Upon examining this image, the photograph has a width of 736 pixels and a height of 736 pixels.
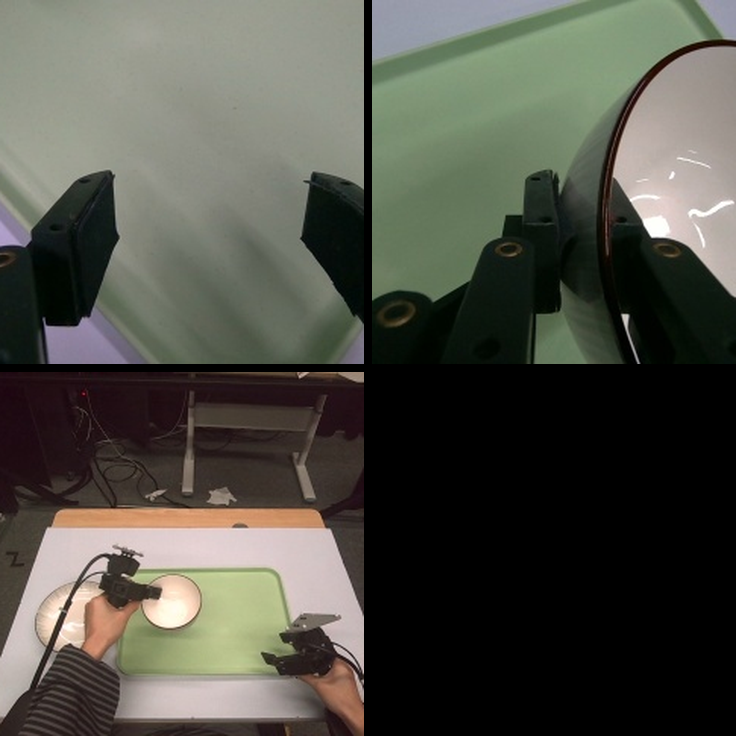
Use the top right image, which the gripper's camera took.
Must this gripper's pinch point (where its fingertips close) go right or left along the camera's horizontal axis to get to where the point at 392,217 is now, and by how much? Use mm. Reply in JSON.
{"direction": "left", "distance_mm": 88}

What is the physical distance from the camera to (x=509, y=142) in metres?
0.209

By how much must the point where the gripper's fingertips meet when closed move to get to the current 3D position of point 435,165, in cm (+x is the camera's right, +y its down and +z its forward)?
(-7.1, -1.7, 7.1)

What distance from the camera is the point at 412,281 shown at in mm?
162

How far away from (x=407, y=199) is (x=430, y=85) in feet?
0.242

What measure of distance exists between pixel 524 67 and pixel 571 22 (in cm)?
6.7

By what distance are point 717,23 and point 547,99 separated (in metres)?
0.237

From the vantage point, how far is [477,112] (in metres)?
0.207

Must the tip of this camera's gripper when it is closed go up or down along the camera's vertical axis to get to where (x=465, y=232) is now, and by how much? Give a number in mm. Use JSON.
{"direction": "down", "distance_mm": 21}

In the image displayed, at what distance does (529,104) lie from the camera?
22.5cm

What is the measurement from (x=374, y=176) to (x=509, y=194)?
0.075 metres

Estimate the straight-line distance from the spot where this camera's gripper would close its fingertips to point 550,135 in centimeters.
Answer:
11.7

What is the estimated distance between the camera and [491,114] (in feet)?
0.690

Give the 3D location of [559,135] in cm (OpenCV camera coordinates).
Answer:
(0.3, -3.2, 22.7)

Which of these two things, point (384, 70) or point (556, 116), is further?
point (556, 116)

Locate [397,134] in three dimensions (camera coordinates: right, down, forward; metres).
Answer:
(-0.089, -0.027, 0.182)

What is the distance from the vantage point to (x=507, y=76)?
0.738 ft

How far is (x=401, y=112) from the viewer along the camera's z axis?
7.34 inches

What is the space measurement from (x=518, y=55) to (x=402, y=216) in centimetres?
13.8

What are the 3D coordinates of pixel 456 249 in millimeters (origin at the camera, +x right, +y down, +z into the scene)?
(-53, 37, 175)

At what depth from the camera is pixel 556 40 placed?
0.254 metres

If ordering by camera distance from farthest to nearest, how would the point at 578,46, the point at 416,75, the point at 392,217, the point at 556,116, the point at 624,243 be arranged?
the point at 578,46 → the point at 556,116 → the point at 416,75 → the point at 392,217 → the point at 624,243

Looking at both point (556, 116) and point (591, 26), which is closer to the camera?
point (556, 116)

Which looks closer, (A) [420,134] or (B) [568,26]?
(A) [420,134]

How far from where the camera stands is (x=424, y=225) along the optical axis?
17.3 centimetres

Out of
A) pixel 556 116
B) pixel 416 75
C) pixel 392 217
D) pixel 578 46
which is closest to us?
pixel 392 217

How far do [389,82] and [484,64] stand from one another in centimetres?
6.3
